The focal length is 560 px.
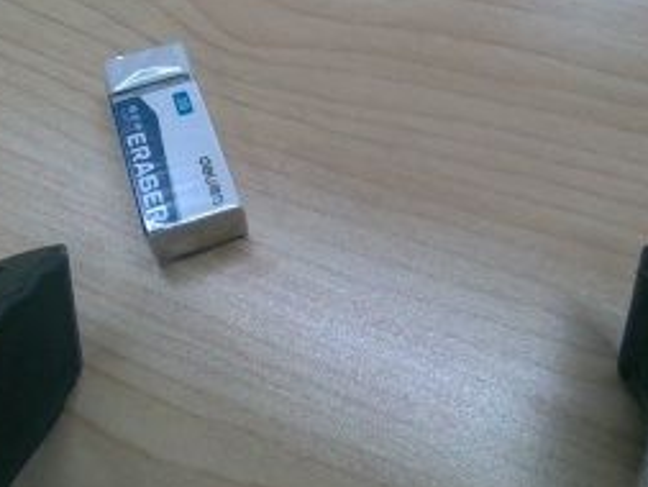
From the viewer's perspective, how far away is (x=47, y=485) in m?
0.088

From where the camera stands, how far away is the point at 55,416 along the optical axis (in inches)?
3.22

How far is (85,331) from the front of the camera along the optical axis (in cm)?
9.8

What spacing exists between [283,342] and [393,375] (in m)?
0.020

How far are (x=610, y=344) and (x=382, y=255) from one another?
43 mm

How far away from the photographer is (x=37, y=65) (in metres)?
0.124

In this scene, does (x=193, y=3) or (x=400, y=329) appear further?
(x=193, y=3)

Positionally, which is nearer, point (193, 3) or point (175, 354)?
point (175, 354)

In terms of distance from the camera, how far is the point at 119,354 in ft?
0.318

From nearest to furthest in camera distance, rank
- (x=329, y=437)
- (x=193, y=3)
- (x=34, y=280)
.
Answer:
(x=34, y=280) → (x=329, y=437) → (x=193, y=3)

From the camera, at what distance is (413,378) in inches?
3.84

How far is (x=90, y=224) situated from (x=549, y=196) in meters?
0.092

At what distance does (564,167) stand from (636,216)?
0.65 inches

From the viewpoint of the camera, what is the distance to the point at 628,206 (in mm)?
114

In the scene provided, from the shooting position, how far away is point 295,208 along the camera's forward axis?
0.111 meters

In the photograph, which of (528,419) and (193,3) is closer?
(528,419)

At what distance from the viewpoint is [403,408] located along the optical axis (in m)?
0.095

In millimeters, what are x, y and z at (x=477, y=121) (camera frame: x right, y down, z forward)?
(33, -26, 121)

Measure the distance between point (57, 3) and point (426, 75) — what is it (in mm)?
92

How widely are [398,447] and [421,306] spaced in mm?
25

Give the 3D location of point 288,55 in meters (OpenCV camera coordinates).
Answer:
(-0.008, -0.044, 0.128)

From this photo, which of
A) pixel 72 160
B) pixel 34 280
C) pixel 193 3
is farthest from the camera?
pixel 193 3

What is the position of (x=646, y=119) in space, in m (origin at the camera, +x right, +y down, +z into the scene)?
(0.070, -0.027, 0.123)
